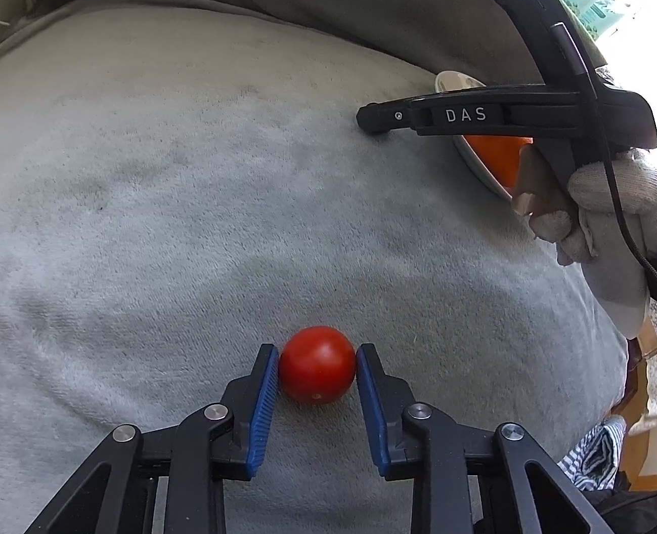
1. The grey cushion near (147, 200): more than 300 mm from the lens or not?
No.
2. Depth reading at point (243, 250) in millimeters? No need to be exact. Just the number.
144
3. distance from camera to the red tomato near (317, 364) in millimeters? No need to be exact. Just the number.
110
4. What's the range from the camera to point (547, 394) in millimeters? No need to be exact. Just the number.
196
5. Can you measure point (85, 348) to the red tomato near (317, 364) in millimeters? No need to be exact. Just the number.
100
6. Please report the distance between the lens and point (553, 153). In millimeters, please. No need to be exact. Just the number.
119
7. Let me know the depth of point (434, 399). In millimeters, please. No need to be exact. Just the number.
154
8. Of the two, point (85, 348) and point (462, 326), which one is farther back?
point (462, 326)
